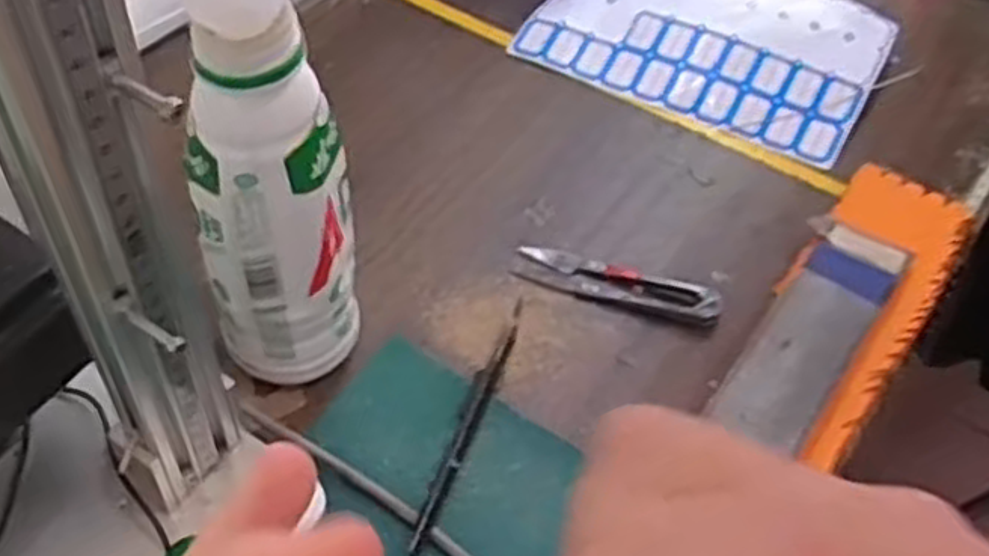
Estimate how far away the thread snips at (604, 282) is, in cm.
52.1
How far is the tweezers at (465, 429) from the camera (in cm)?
47.4
